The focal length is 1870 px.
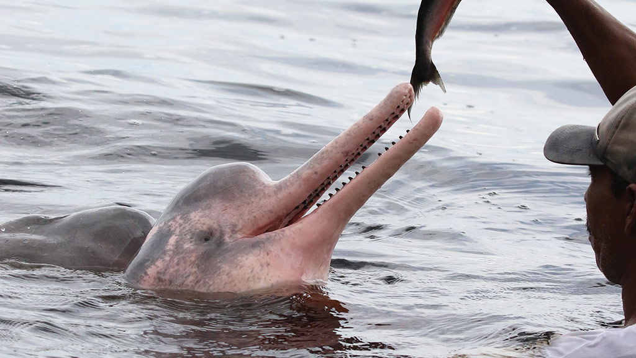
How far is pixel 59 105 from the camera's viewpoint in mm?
22875

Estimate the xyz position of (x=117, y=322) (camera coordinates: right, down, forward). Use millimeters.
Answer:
(-1071, 766, 9945)

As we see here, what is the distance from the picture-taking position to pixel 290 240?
10.8 meters

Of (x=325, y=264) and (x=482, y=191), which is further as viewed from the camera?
(x=482, y=191)

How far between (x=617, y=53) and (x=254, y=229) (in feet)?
8.06

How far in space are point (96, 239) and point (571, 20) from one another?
3664mm

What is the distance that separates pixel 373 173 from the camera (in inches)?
415

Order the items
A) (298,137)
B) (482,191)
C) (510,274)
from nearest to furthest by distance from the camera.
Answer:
(510,274)
(482,191)
(298,137)

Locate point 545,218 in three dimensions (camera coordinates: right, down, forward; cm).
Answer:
(209, 36, 1714)

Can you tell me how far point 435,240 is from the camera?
15422mm

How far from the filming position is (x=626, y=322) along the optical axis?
326 inches

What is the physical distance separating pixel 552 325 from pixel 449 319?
1.93 feet

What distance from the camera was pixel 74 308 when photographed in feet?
34.1

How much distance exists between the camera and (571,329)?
10297 millimetres

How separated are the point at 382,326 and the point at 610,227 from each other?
2.47 meters

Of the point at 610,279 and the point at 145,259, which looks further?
the point at 145,259

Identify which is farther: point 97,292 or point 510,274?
point 510,274

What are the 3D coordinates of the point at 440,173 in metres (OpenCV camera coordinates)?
(1.34, -0.06, 20.44)

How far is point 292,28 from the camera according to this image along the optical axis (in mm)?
39531

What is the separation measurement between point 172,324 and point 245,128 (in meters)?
12.8

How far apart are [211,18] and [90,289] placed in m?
29.7

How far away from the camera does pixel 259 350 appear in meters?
9.19

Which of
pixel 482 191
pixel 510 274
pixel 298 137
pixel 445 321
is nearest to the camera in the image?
pixel 445 321
